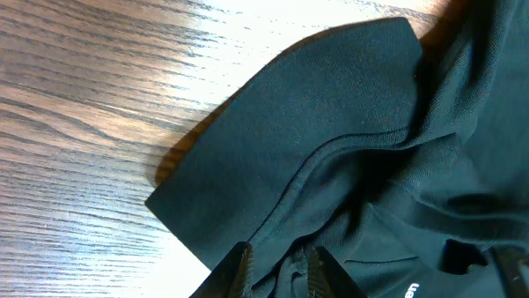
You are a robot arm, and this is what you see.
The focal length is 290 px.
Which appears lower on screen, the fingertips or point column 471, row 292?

Point column 471, row 292.

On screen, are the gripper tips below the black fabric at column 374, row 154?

Yes.

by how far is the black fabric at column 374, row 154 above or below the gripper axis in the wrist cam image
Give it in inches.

Up 0.1 in.

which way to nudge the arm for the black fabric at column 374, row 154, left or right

Right.

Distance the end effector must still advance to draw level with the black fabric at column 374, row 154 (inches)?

Around 2.8 in.

